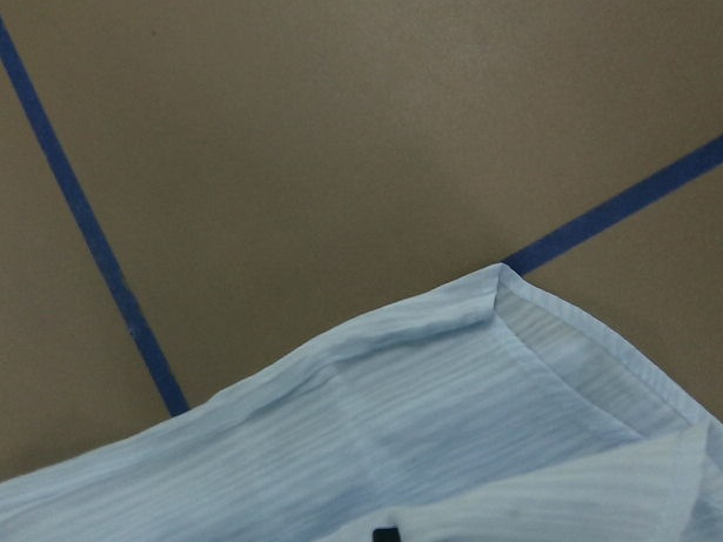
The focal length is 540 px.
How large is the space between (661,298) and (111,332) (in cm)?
23.8

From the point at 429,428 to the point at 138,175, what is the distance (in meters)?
0.178

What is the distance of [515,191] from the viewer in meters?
0.227

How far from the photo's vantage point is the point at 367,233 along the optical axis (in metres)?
0.237

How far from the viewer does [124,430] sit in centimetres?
24.8

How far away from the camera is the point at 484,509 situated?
19.2 cm

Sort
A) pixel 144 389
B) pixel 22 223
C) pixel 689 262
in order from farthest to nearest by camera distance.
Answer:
pixel 22 223
pixel 144 389
pixel 689 262

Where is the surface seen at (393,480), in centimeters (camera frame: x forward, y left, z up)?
(22.2, -1.3, -8.5)

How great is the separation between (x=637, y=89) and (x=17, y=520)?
332mm

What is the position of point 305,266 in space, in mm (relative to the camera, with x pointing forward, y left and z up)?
(240, 25, 2)

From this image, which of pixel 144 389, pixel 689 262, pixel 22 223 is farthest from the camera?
pixel 22 223

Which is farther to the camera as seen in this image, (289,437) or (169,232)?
(169,232)

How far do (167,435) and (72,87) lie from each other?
17.9cm

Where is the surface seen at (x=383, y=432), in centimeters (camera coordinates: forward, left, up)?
(22.5, -0.9, -6.6)

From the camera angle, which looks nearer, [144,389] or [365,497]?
[365,497]

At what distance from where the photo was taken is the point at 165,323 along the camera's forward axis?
0.250m

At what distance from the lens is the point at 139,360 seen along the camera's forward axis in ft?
0.821

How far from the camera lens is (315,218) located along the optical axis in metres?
0.242

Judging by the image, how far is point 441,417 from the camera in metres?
0.219

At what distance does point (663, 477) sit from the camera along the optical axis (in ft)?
0.626

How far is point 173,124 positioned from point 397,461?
0.608ft

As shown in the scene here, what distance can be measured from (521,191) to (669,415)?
10.3 cm
